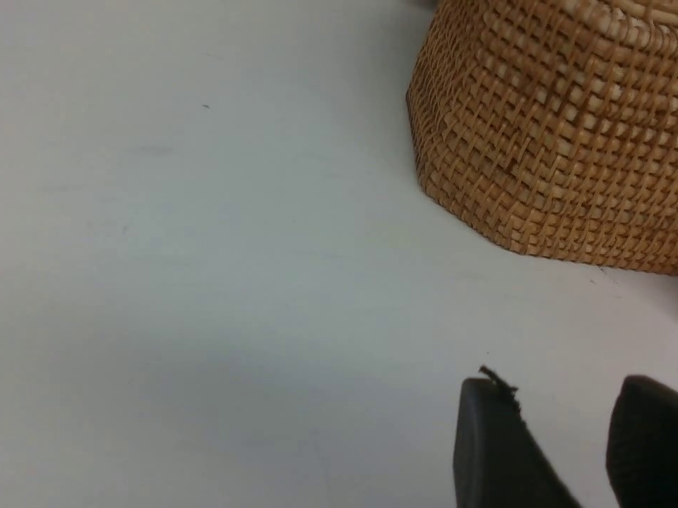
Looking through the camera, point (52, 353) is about 22.5 centimetres away.
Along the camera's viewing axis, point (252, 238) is 29.1 centimetres out.
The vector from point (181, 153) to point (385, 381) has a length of 15.8 centimetres.
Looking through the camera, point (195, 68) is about 38.3 centimetres away.
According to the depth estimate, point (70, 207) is 27.8 centimetres from the camera.
